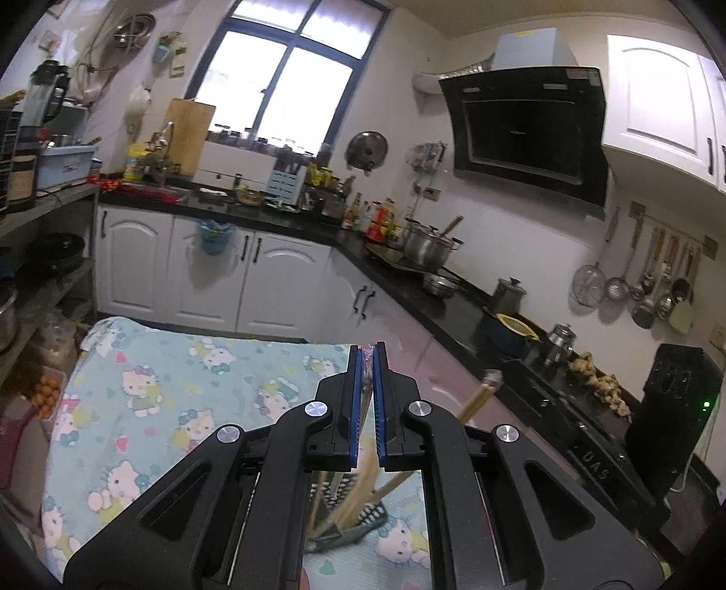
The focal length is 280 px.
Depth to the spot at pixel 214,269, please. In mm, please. 1229 mm, roughly.
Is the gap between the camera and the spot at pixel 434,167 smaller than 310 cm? yes
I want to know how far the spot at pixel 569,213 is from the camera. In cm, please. 92.3 cm, roughly.
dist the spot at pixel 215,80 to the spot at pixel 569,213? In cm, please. Roughly 220.1 cm in a straight line.
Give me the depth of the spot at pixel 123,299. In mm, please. Depth: 1044 mm.
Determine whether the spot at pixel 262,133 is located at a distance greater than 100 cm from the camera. yes
